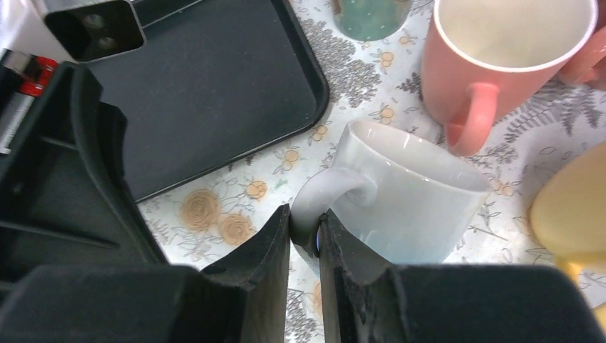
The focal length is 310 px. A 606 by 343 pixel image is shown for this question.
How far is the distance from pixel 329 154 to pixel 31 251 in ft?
0.681

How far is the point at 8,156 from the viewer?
12.7 cm

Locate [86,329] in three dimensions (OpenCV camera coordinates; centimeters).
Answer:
(-2.1, 1.5, 2.9)

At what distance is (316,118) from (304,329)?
0.571 ft

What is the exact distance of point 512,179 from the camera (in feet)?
0.793

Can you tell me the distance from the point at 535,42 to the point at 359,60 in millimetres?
143

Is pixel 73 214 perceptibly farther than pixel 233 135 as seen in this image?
No

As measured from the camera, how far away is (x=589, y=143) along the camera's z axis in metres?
0.239

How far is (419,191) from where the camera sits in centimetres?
13.9

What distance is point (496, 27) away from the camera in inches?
8.44

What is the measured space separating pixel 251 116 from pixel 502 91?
0.683 feet

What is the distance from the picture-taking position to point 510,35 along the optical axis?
212mm

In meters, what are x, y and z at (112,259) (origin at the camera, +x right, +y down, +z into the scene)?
(-0.091, 0.039, 0.144)

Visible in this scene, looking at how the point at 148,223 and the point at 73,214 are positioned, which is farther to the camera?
the point at 148,223

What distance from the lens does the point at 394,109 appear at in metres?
0.278

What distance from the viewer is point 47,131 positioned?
0.139m

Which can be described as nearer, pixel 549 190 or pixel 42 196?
pixel 42 196
